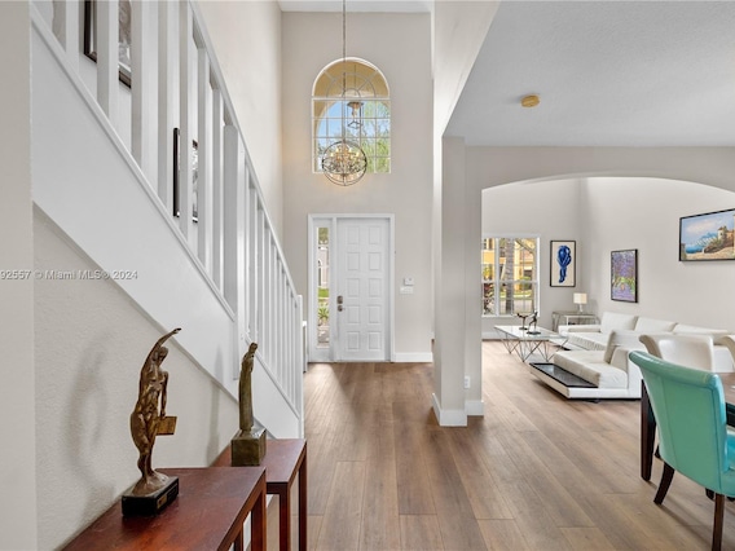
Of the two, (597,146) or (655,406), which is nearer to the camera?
(655,406)

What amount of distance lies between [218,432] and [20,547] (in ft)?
3.60

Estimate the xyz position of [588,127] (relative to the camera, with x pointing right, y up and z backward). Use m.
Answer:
(1.91, 1.28, -3.45)

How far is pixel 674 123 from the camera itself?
10.8 ft

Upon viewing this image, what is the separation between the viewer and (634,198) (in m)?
6.88

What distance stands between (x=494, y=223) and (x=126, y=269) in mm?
8736

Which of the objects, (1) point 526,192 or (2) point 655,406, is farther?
(1) point 526,192

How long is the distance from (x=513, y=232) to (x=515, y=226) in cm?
13

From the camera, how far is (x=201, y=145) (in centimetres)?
153

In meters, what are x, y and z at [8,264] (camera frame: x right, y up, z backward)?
(-0.51, 0.02, -0.60)

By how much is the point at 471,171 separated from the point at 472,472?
2.71 m

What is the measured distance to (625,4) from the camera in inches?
72.3

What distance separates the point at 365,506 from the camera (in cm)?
245

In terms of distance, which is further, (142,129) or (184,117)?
(184,117)

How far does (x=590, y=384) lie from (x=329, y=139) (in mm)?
5089

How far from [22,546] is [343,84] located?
685 centimetres

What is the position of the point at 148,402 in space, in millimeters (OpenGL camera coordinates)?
(-530, -309, -1018)

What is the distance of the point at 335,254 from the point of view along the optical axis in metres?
6.46

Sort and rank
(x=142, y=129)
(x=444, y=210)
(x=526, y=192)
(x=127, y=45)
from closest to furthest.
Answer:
(x=142, y=129)
(x=127, y=45)
(x=444, y=210)
(x=526, y=192)

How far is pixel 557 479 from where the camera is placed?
8.95ft

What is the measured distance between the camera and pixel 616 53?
2250 millimetres

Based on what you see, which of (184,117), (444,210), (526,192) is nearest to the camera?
(184,117)

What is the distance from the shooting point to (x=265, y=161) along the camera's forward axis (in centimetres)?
552
